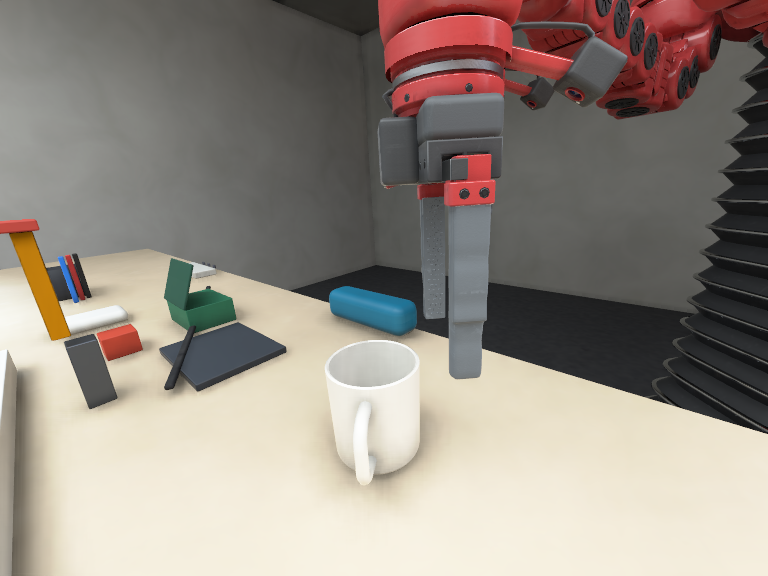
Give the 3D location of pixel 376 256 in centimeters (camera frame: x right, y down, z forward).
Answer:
(-10.2, -42.9, 437.4)

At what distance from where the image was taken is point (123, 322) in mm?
719

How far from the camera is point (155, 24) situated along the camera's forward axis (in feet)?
7.573

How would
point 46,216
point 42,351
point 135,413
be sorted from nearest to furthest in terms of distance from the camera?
point 135,413, point 42,351, point 46,216

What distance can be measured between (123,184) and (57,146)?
37.1 cm

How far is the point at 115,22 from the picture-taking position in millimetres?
2155

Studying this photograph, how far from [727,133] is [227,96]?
11.858ft

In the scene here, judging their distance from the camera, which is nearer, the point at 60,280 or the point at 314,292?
the point at 60,280

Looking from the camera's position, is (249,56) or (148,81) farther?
(249,56)

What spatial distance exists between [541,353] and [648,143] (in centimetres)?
172.1

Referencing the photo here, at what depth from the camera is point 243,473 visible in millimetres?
307

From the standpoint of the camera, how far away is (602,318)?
7.688 feet

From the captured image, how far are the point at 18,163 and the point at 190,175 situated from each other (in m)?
0.940

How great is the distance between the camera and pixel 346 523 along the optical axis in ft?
0.837

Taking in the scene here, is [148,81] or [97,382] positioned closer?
[97,382]

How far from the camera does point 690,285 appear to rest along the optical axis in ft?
7.567

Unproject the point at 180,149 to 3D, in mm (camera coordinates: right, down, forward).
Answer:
(-1610, -1096, 2539)

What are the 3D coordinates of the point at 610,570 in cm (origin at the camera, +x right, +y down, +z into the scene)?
(15.1, 18.9, 21.4)

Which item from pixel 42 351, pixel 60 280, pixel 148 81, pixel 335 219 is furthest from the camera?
pixel 335 219

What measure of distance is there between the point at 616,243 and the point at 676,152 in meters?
0.688

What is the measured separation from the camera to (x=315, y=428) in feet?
1.181

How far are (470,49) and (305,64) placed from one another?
3798 mm

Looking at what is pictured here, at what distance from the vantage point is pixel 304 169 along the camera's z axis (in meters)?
3.377
